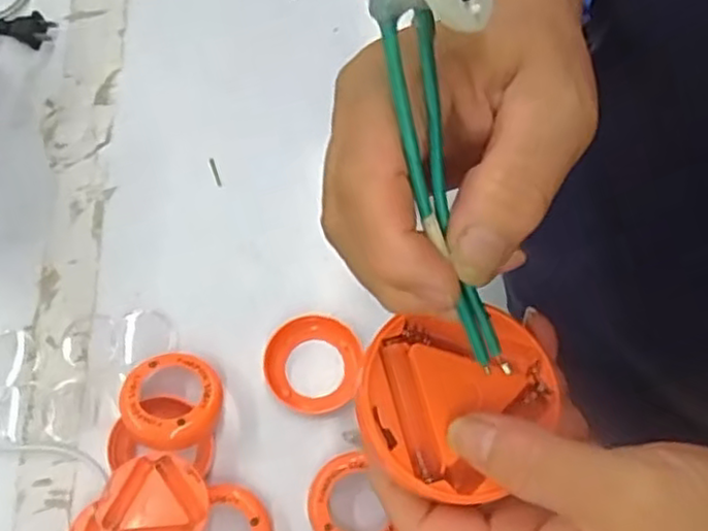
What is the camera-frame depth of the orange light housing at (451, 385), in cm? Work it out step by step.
Edge pixels: (355, 404), (564, 404)
Real size across the line of sight ≈ 6.9 cm
Apparent size = 564 - 355 = 209 px
Focal length ≈ 700 px
Distance = focal length * real size / apparent size = 700 * 6.9 / 209 = 23.1 cm
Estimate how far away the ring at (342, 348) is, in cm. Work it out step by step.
Edge pixels: (312, 314), (312, 417)
Real size across the line of sight ≈ 7.0 cm
Apparent size = 417 - 314 = 103 px
Distance = focal length * real size / apparent size = 700 * 7.0 / 103 = 47.6 cm
